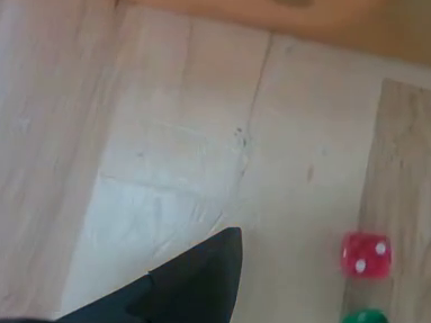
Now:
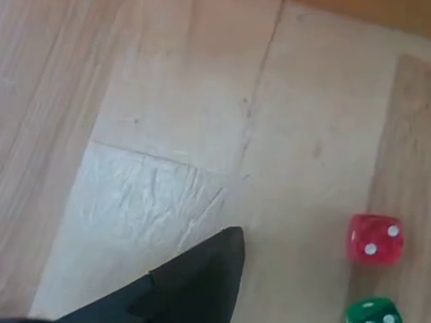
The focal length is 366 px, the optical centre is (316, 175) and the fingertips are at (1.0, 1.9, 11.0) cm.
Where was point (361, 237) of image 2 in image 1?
[352, 254]
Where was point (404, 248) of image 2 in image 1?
[393, 263]
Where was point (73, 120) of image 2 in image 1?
[83, 156]
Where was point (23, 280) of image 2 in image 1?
[43, 303]
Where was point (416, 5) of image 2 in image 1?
[396, 35]
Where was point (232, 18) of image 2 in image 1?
[225, 54]
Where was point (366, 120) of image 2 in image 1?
[353, 144]
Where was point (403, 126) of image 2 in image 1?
[389, 147]
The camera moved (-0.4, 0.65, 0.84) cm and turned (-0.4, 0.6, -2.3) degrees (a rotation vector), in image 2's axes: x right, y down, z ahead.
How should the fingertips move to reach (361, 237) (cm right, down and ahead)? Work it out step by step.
Same point in image 1: (352, 254)
Lens distortion: small
Corrected for the turn = (352, 254) rotated by (0.4, -0.6, 2.3) degrees = (345, 253)
Parallax in x = 345 - 361 = -16 px
Pixels from centre = 345 - 316 = 29 px
Depth = (focal length · move right - pixels from centre · move ahead) / parallax = (366 · (-0.4) - 29 · 0.84) / (-16) = (-146.4 - 24.36) / (-16) = -170.76 / (-16) = 10.7 cm
Right of the camera = (x - centre x) · depth / focal length = (361 - 316) · 10.7 / 366 = 1.3 cm
Down from the camera = (y - centre y) · depth / focal length = (237 - 175) · 10.7 / 366 = 1.8 cm
Offset = (right, down, depth) - fingertips = (1.3, 1.8, 10.7) - (1.0, 1.9, 11.0) = (0.3, -0.1, -0.3) cm
Would closing now pinch that exact spot? yes
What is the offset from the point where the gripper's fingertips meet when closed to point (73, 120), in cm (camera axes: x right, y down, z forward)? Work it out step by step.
Same point in image 1: (83, 156)
Lens distortion: small
Corrected for the turn = (83, 156) rotated by (0.4, -0.6, 2.3) degrees = (78, 144)
Parallax in y = 144 - 120 = 24 px
Pixels from centre = 144 - 175 = -31 px
Depth = (focal length · move down - pixels from centre · move ahead) / parallax = (366 · 0.65 - (-31) · 0.84) / 24 = (237.9 - (-26.04)) / 24 = 263.94 / 24 = 11.0 cm
Right of the camera = (x - centre x) · depth / focal length = (73 - 316) · 11.0 / 366 = -7.3 cm
Down from the camera = (y - centre y) · depth / focal length = (120 - 175) · 11.0 / 366 = -1.7 cm
Offset = (right, down, depth) - fingertips = (-7.3, -1.7, 11.0) - (1.0, 1.9, 11.0) = (-8.3, -3.6, 0.0) cm
Would closing now pinch that exact spot? no
